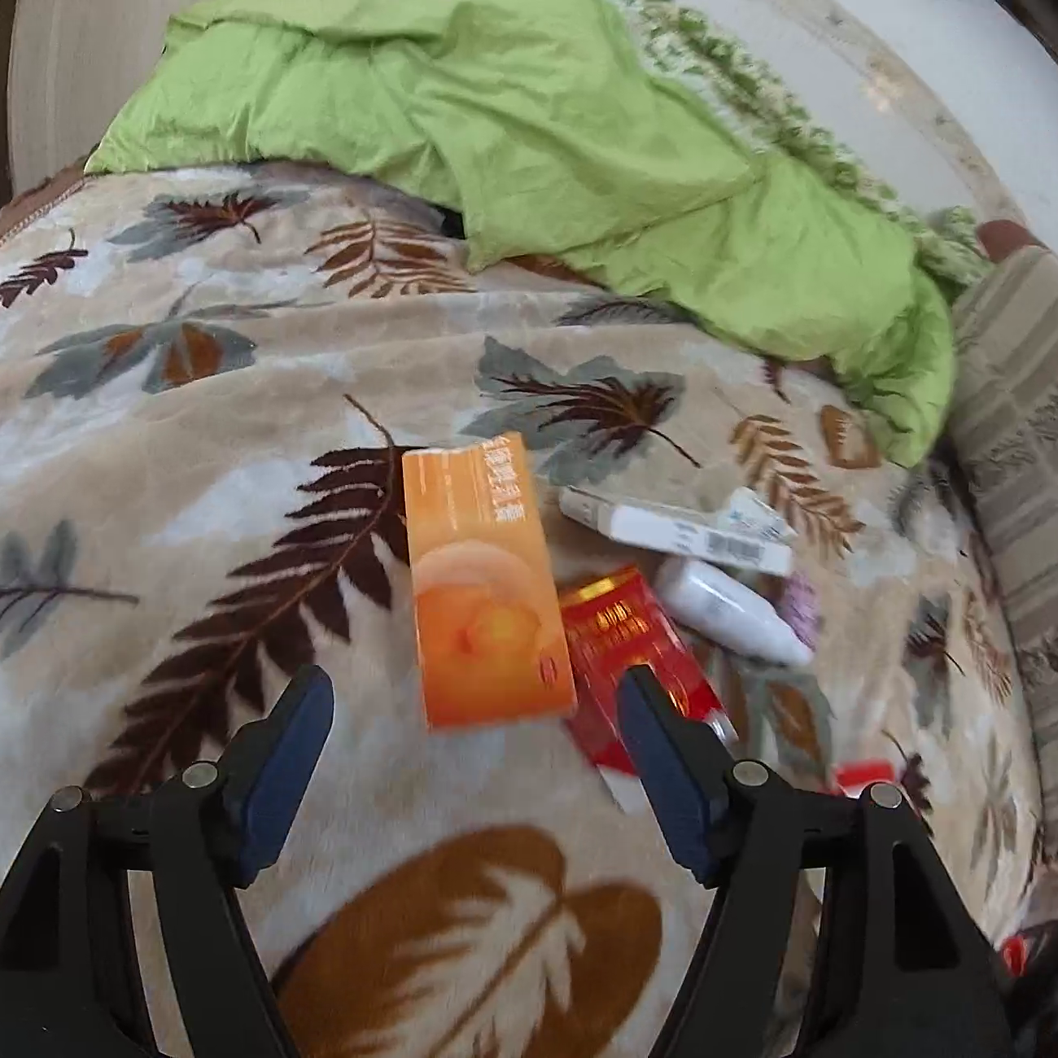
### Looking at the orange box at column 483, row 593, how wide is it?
approximately 1.8 inches

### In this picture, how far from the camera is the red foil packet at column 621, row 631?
approximately 7.4 inches

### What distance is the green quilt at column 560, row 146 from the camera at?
approximately 11.9 inches

